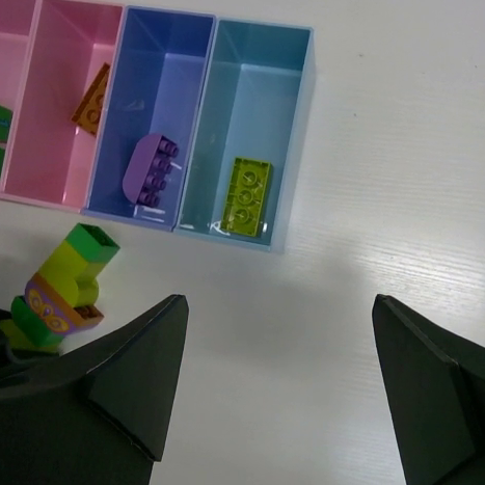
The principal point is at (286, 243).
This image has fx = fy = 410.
Query: Estimate where the strip is relative to the camera in 3D, returning x, y, z in inches with axes x right, y down, z forward.
Result: -7.5, 1.4, 13.8
